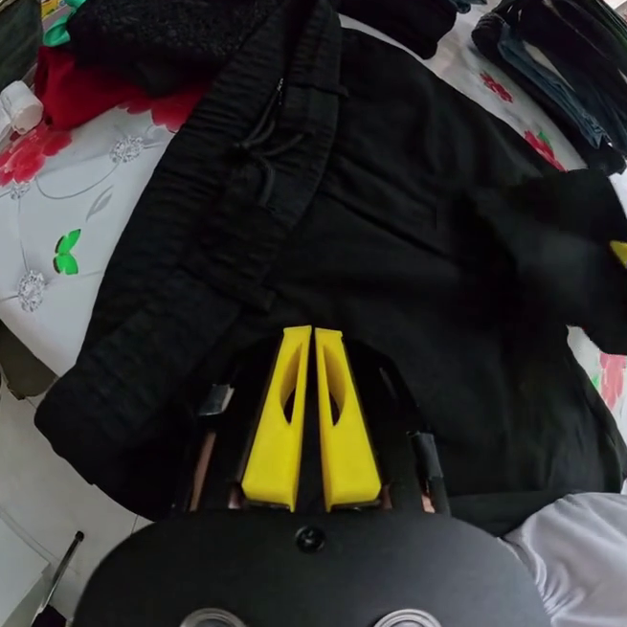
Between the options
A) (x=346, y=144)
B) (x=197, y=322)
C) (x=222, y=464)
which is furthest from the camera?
(x=346, y=144)

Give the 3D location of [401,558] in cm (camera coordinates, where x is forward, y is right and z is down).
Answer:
(3.8, 1.8, 4.9)

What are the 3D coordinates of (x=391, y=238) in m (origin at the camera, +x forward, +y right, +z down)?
(0.223, 0.068, -0.066)

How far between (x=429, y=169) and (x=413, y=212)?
0.065m

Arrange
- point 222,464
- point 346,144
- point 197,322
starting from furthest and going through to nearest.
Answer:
point 346,144 → point 197,322 → point 222,464

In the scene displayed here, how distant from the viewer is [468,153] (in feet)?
0.874

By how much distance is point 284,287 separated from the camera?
0.624 ft

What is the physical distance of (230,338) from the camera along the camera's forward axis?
0.174m

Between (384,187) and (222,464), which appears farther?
(384,187)

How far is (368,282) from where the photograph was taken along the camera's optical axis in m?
0.209

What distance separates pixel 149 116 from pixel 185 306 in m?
0.235

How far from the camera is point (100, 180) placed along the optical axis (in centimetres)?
19.2

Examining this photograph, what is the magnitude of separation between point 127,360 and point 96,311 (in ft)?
0.215

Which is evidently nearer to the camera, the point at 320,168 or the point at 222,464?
the point at 222,464

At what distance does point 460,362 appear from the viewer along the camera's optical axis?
0.698ft

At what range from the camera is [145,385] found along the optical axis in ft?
0.462

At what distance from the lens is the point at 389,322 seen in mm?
206

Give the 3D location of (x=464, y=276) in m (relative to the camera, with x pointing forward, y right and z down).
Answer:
(0.234, 0.146, -0.038)

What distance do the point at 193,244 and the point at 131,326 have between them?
0.235ft

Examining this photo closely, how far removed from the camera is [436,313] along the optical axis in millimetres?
219

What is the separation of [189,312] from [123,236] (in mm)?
91

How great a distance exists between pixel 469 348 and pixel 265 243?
7.71 inches

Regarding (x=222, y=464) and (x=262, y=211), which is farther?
(x=262, y=211)
